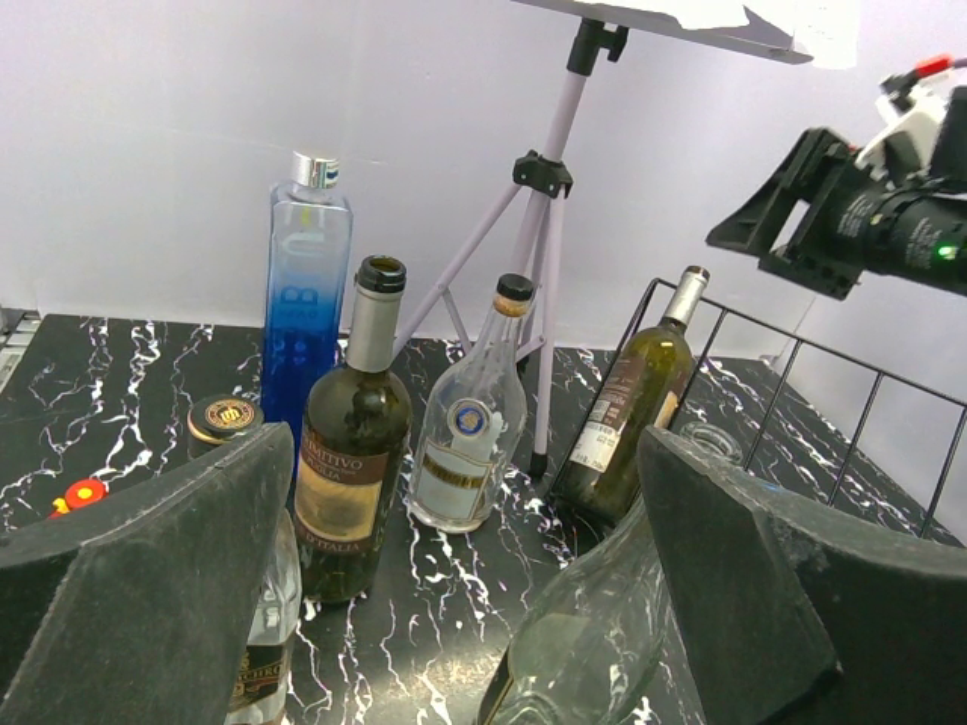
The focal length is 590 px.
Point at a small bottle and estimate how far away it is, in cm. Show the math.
Location: (475, 419)
Edges: (435, 384), (525, 420)
Span in the image = √((525 - 435)² + (420 - 384)²) = 97 px
Real span ≈ 8.5 cm
Distance = focal length × real span / span in the image = 590 × 8.5 / 97 = 51.7 cm
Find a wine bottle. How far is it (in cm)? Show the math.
Location: (357, 419)
Edges: (304, 422), (408, 437)
Span in the image = √((408 - 304)² + (437 - 422)²) = 105 px
Real span ≈ 6.9 cm
Distance = focal length × real span / span in the image = 590 × 6.9 / 105 = 38.8 cm
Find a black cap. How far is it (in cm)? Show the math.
Location: (381, 272)
Edges: (357, 274), (405, 274)
Span in the image = 405 - 357 = 48 px
Real span ≈ 2.8 cm
Distance = focal length × real span / span in the image = 590 × 2.8 / 48 = 34.4 cm
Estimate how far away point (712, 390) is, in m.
0.93
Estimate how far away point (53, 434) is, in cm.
55.4
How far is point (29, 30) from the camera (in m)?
0.56
